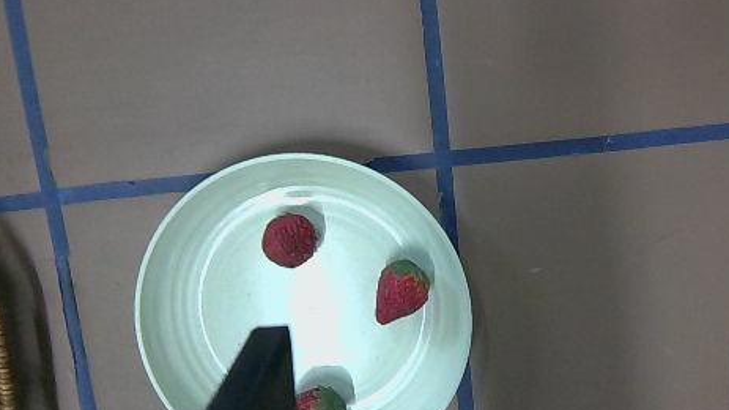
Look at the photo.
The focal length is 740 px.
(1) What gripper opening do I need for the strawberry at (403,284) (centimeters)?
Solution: I'd put it at 3.0 cm.
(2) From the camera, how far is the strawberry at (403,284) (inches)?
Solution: I'd estimate 16.5 in.
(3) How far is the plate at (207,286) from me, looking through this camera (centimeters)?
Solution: The camera is 44.4 cm from the plate at (207,286).
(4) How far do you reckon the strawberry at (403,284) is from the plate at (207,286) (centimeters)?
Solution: Around 12.3 cm, point to point.
